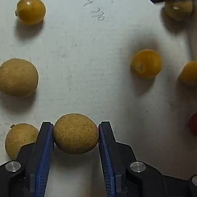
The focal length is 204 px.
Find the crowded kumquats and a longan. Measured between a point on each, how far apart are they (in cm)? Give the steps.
Crowded kumquats: pixel (145, 63), depth ≈ 13.6 cm
Longan: pixel (75, 133), depth ≈ 10.9 cm
Gap in the image plane ≈ 6.3 cm
Depth gap = 13.6 − 10.9 = 2.7 cm
Total distance = √(gap in the image plane² + depth gap²) = √(6.3² + 2.7²) = 6.9 cm
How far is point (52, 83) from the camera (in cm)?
14.5
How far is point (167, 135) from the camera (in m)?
0.144
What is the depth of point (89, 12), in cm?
15.7
